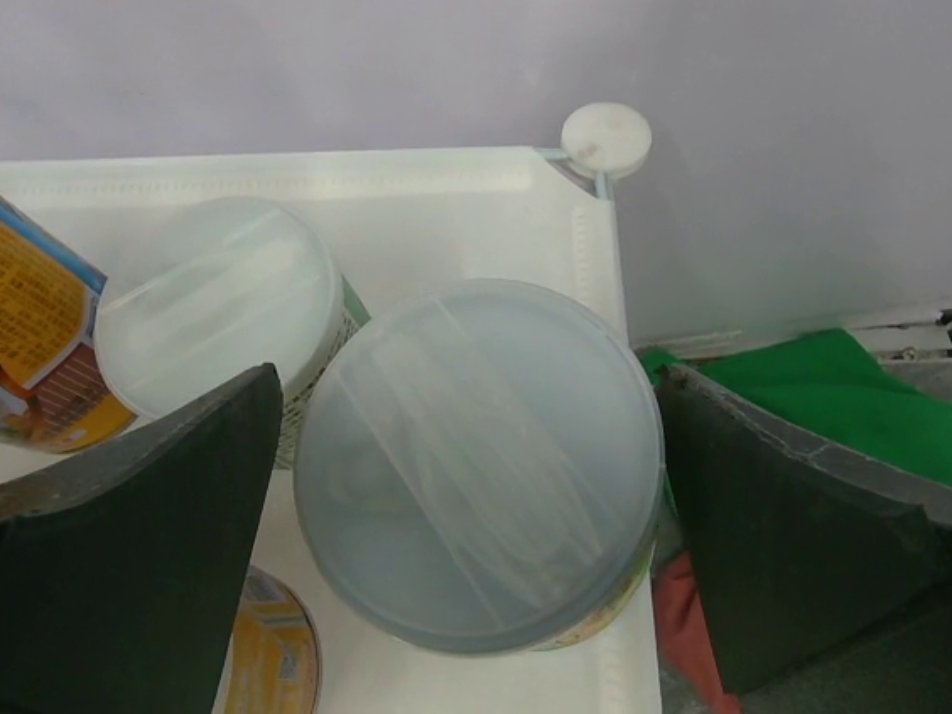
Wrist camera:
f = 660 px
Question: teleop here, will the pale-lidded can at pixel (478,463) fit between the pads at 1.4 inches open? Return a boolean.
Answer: false

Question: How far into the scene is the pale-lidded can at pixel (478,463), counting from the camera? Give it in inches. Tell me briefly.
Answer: The pale-lidded can at pixel (478,463) lies at roughly 5.0 inches from the camera.

